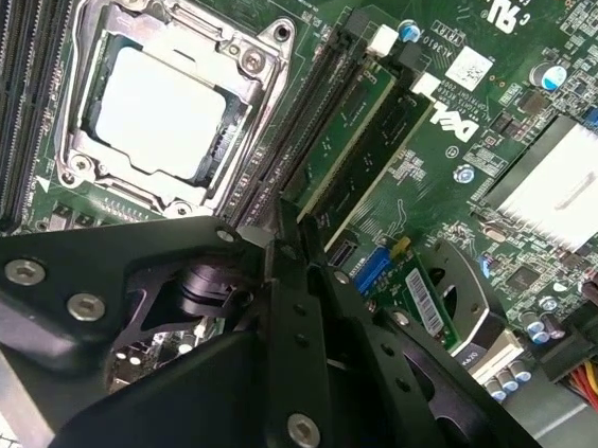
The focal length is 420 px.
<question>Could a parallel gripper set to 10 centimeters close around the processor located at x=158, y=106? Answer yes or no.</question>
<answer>Yes.</answer>
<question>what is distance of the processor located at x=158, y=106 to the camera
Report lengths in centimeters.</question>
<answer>Close to 15.9 centimeters.</answer>
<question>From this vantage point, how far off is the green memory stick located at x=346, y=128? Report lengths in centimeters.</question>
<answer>The camera is 15.3 centimeters from the green memory stick located at x=346, y=128.</answer>
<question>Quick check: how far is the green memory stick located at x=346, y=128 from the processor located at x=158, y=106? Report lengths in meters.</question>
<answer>0.071 meters</answer>
